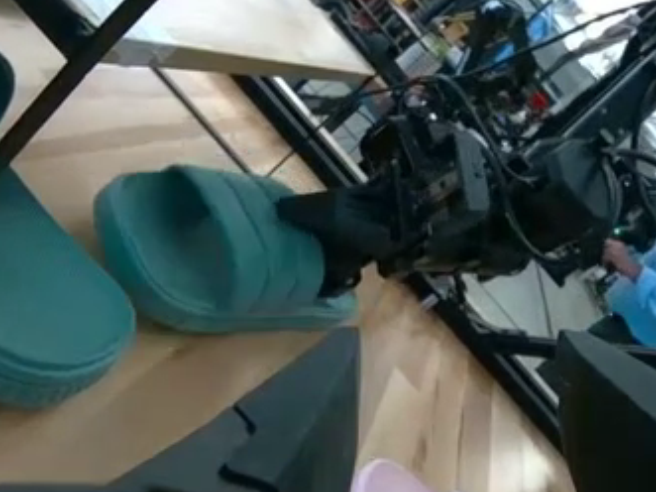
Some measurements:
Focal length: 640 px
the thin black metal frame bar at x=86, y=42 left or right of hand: Left
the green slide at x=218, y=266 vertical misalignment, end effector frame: Down 2.7 inches
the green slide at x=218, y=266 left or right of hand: Left
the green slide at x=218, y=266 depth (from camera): 13.1 inches
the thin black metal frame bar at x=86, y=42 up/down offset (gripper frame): Up 1.9 inches
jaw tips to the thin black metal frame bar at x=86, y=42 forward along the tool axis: 3.3 inches
